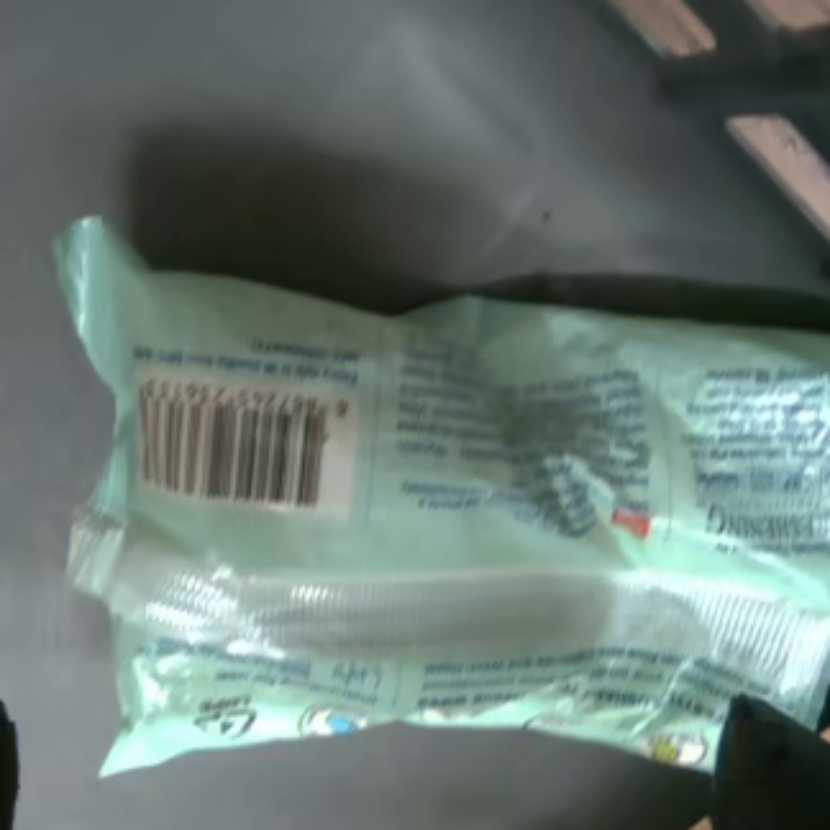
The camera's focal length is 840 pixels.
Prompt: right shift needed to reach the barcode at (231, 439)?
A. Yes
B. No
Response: B

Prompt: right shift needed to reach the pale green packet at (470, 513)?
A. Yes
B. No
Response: A

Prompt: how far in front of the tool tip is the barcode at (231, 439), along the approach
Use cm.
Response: 2.2 cm

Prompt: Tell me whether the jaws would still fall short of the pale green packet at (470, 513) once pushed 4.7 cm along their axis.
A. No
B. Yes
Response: A

